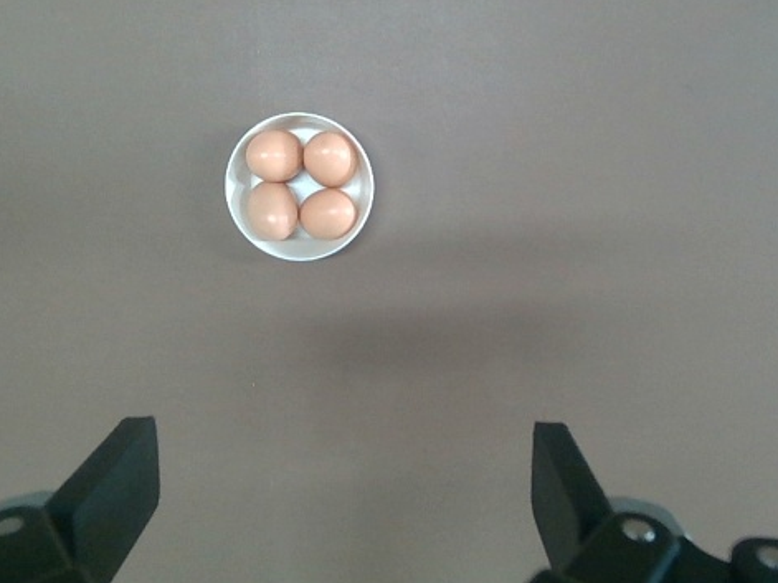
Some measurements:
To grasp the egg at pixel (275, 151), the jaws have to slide left.
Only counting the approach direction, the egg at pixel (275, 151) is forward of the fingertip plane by thirty-five centimetres.
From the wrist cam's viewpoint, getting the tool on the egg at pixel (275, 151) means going up.
